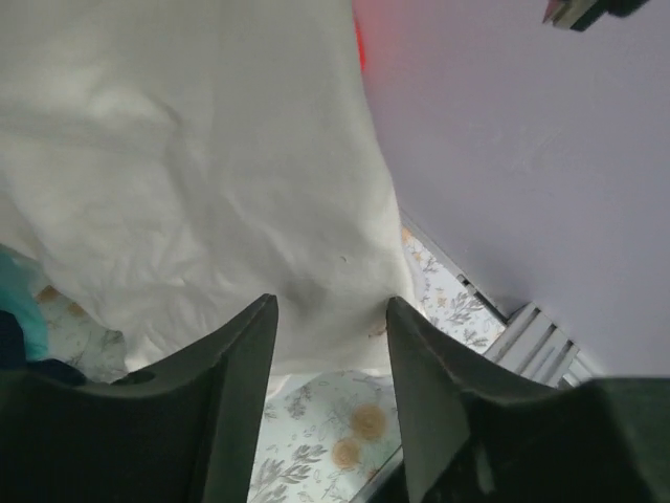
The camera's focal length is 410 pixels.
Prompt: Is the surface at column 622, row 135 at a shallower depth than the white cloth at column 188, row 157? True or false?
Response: false

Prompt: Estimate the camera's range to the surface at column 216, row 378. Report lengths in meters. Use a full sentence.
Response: The surface at column 216, row 378 appears at a camera distance of 0.089 m.

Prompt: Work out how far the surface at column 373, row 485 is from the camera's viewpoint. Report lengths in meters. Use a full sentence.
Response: From the lens, the surface at column 373, row 485 is about 0.398 m away.

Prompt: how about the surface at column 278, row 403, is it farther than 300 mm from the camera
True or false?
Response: true

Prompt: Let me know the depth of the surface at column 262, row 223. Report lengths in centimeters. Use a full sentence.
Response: From the viewpoint of this photo, the surface at column 262, row 223 is 16.8 cm away.

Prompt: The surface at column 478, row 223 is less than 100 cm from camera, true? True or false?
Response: true

